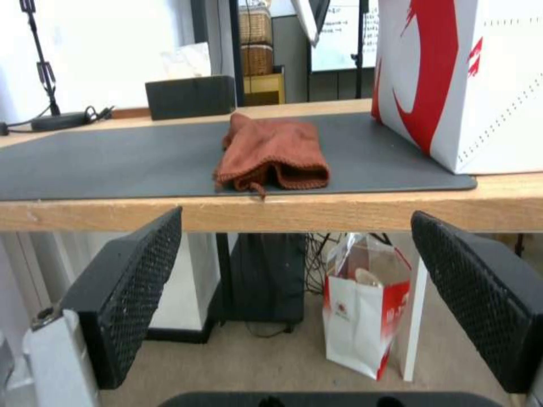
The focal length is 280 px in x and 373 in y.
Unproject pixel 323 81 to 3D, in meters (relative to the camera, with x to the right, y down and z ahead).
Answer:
(0.445, -0.819, 2.421)

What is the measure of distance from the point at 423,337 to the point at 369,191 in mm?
1068

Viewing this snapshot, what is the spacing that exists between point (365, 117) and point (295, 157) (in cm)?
32.4

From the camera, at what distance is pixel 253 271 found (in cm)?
142.6

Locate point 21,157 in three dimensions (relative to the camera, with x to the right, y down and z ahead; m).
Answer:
(-0.424, -0.060, 0.461)

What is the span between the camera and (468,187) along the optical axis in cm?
22.5

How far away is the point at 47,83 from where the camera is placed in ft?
2.636

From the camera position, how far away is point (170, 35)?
949 millimetres

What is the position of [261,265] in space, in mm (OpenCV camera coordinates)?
(-59, 241, 1461)

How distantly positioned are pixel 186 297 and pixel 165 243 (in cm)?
110.0

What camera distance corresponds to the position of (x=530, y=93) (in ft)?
0.731

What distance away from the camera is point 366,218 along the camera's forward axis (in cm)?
23.1

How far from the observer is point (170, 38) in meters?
0.948

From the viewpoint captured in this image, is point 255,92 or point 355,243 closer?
point 355,243

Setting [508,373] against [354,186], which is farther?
[354,186]

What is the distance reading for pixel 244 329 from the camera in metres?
1.195

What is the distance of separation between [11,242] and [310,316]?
1.135 meters

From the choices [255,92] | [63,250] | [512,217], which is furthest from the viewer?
[255,92]

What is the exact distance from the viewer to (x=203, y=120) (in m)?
0.682

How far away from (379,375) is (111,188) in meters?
0.992

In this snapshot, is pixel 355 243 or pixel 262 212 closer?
pixel 262 212

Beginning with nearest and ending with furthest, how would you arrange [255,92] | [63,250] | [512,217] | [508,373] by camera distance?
[508,373], [512,217], [63,250], [255,92]

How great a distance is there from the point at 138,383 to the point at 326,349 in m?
0.722
